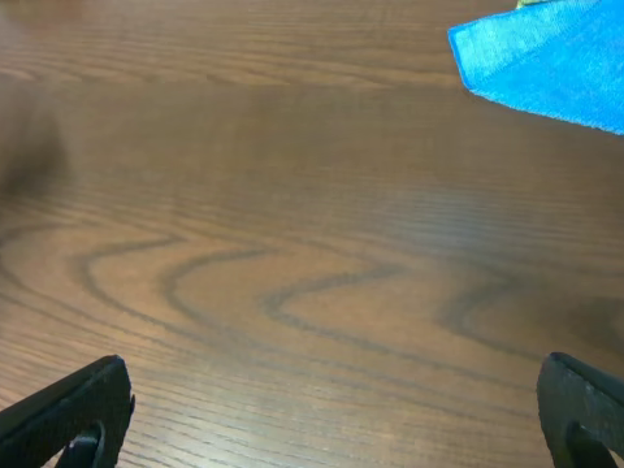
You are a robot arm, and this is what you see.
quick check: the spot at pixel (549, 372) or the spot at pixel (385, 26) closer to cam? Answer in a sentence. It's the spot at pixel (549, 372).
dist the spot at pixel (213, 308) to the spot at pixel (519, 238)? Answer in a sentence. They're about 0.247 m apart.
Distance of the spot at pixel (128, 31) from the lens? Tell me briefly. 0.524 m.
